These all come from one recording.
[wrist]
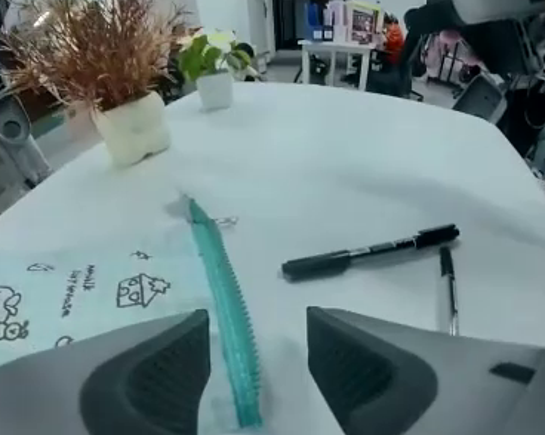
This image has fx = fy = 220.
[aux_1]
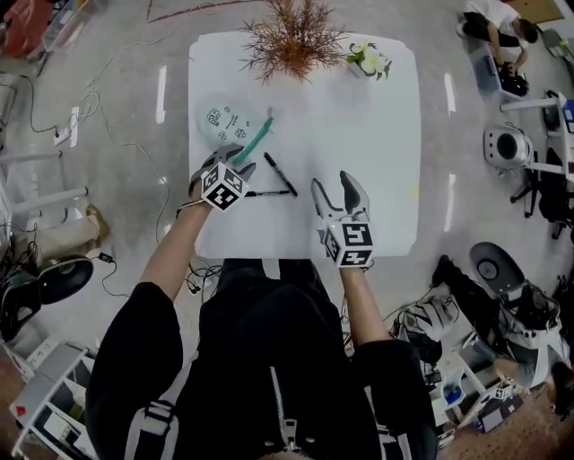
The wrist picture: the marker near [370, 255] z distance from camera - 0.153 m.
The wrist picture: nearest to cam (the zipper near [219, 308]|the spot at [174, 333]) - The spot at [174, 333].
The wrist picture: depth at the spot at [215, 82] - 0.356 m.
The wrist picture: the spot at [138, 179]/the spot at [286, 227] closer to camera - The spot at [286, 227].
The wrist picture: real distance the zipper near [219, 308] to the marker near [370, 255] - 0.107 m.
